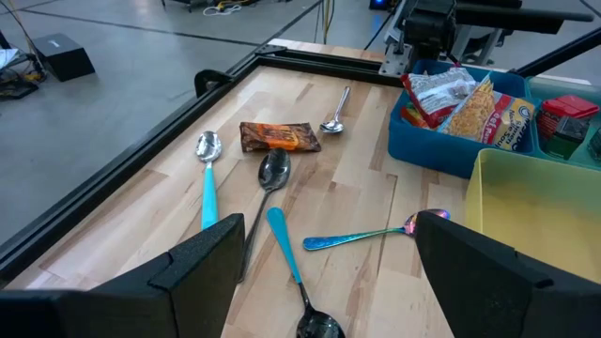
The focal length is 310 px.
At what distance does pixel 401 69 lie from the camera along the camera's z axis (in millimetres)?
640

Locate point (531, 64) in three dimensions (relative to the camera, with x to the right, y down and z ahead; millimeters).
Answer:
(414, -195, 544)

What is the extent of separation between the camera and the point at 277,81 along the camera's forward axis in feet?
2.186

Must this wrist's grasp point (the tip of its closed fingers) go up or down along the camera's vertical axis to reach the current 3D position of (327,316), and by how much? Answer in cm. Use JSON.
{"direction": "down", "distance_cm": 11.4}

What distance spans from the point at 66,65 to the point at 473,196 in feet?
10.928

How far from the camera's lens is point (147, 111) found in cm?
229.1

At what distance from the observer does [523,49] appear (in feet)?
7.351

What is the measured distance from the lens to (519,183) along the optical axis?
0.391m

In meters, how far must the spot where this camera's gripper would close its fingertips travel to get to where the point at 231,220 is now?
0.035

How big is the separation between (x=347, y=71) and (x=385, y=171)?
310 mm

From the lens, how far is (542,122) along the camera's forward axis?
43.4cm

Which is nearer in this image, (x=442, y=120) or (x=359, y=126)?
(x=442, y=120)

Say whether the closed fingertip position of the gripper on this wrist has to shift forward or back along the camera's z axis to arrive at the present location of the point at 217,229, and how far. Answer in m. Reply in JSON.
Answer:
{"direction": "back", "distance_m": 0.019}

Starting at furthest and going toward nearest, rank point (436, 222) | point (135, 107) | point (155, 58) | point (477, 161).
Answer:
1. point (155, 58)
2. point (135, 107)
3. point (477, 161)
4. point (436, 222)

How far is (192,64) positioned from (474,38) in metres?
2.406

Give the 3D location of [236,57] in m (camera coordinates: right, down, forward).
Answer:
(-0.670, -1.140, 3.027)

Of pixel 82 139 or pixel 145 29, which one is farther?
pixel 145 29

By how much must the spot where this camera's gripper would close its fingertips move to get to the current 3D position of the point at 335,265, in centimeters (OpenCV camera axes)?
(2.5, 8.3, 22.3)

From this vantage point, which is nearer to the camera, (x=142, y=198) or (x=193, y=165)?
(x=142, y=198)

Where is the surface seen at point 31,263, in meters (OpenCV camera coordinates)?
(-0.299, 0.101, 0.331)

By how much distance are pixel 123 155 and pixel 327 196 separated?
309 millimetres

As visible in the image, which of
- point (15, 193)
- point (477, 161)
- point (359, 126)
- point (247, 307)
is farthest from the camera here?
point (15, 193)

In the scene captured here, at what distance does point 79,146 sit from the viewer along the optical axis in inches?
78.01

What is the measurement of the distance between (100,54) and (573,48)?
376.1cm

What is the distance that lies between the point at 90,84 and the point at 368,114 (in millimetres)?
2908

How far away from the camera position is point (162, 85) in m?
2.598

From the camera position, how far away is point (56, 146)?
198.3 cm
